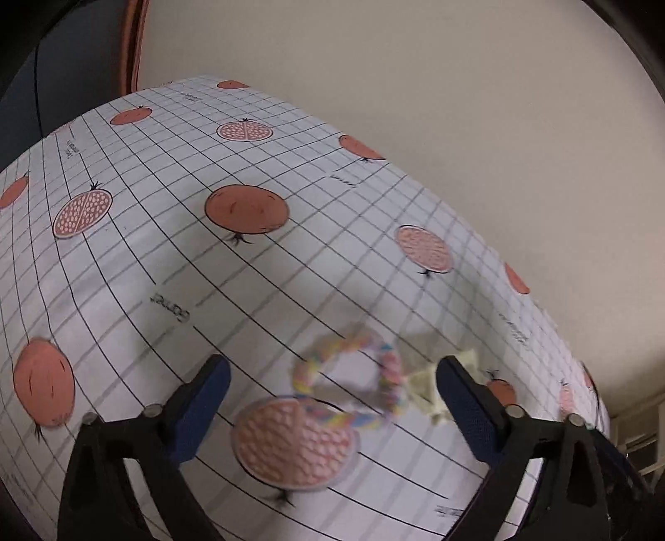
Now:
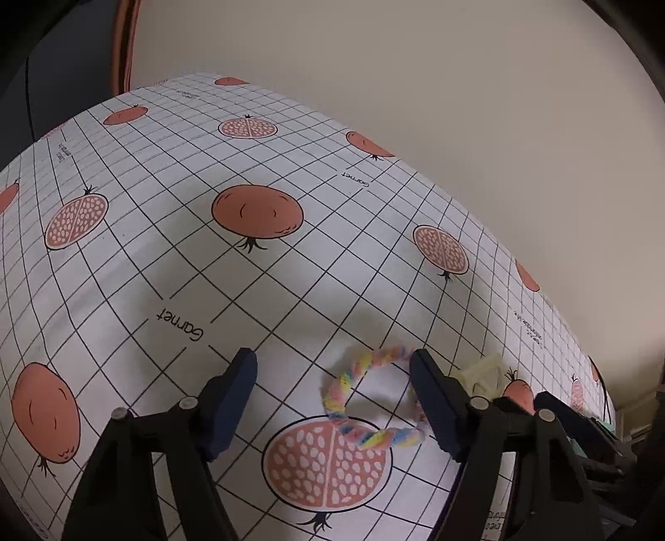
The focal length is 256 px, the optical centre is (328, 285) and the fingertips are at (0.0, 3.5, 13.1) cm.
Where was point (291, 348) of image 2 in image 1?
[266, 332]
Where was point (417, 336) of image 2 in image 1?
[390, 329]
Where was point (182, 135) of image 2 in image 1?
[182, 137]
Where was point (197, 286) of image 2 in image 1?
[187, 275]
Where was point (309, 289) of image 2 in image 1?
[287, 280]
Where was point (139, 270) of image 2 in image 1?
[137, 258]
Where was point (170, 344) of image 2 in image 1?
[160, 324]
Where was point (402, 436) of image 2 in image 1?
[361, 420]
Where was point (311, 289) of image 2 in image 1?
[289, 281]
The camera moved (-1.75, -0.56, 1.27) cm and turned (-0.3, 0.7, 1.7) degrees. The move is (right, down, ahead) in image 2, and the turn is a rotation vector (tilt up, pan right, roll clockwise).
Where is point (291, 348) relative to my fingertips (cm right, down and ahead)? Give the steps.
Match in image 1: (266, 332)
Lens distortion: small
Corrected for the turn = (266, 332) rotated by (0.3, -0.7, -1.7) degrees = (264, 333)
Disparity in x = 264 − 291 = -27 px
Pixels from centre = 264 − 328 = -64 px
Depth = (focal length × move right − pixels from centre × move ahead) / disparity = (256 × (-1.75) − (-64) × 1.27) / (-27) = (-448 − (-81.28)) / (-27) = -366.72 / (-27) = 13.6 cm
Right of the camera ≈ -2.0 cm
Down from the camera ≈ 3.5 cm
Offset = (right, down, depth) − fingertips = (-2.0, 3.5, 13.6) − (0.0, 3.5, 13.1) = (-2.0, 0.0, 0.5) cm
Is that point where the fingertips would close? maybe
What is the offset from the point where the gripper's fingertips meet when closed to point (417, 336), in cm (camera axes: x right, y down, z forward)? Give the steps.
Match in image 1: (390, 329)
Lens distortion: too large to triangulate
Depth ≈ 16.4 cm
Right of the camera ≈ 6.1 cm
Down from the camera ≈ 3.5 cm
Offset = (right, down, depth) − fingertips = (6.1, 3.5, 16.4) − (0.0, 3.5, 13.1) = (6.1, 0.0, 3.3) cm
Is that point where the fingertips would close? no
